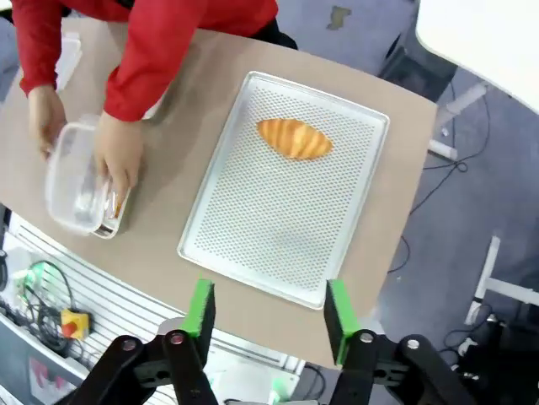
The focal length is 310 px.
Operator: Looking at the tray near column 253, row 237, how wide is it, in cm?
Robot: 30.8 cm
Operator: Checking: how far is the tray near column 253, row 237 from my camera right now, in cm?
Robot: 58.6 cm
